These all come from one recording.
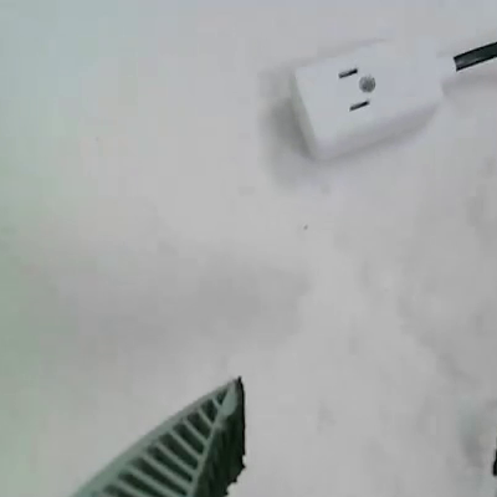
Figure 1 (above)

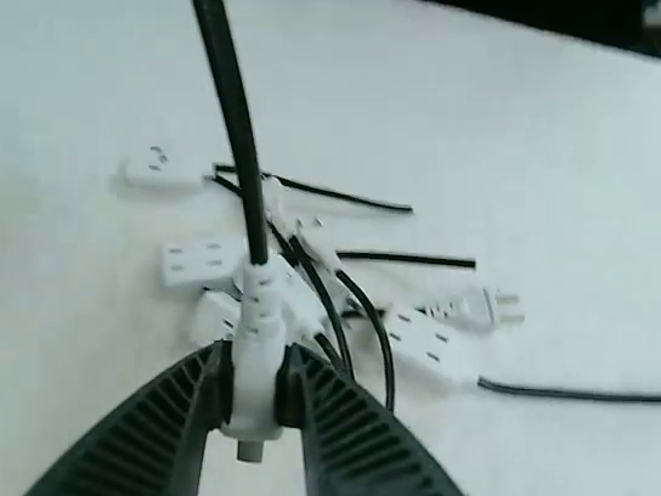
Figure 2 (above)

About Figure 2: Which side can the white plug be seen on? right
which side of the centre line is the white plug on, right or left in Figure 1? right
